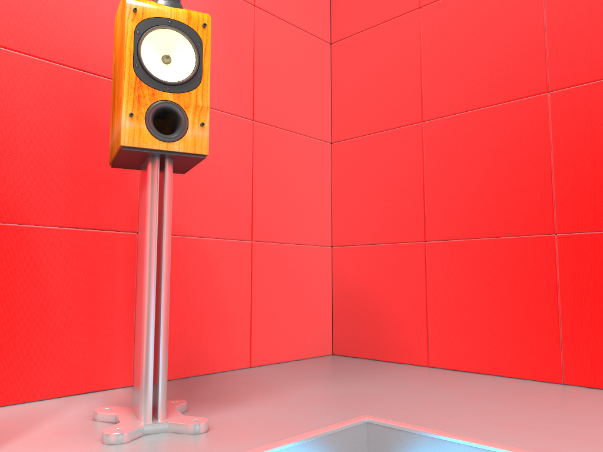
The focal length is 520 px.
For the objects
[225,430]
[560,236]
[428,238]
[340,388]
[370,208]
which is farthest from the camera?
[370,208]

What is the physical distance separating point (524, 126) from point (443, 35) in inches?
21.4

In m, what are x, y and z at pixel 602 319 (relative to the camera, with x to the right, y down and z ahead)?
(0.96, 0.30, 1.66)

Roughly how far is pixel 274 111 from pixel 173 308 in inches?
37.5

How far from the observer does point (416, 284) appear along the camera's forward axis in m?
2.14

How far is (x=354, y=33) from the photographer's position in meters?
2.47

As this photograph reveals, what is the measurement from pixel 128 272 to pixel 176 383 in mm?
404

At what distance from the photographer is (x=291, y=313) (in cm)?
224

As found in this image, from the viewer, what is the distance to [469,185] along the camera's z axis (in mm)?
2010

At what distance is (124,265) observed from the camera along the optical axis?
67.1 inches

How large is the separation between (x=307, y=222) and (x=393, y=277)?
45 cm

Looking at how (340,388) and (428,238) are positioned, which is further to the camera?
(428,238)

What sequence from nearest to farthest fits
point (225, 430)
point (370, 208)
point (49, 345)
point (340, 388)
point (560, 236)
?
point (225, 430), point (49, 345), point (340, 388), point (560, 236), point (370, 208)

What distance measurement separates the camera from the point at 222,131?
2.04m

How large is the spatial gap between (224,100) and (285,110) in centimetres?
34

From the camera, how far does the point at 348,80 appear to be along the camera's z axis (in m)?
2.47

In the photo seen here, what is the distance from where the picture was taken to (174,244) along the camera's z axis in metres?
1.85

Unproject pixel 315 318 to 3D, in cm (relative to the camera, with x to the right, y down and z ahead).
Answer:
(6, 41, 235)

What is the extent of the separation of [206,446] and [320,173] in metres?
1.56

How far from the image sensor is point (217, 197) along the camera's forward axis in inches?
78.7

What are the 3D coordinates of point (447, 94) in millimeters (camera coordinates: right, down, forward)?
(588, -531, 2106)

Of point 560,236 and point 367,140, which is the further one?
point 367,140

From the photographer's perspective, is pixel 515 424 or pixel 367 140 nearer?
pixel 515 424
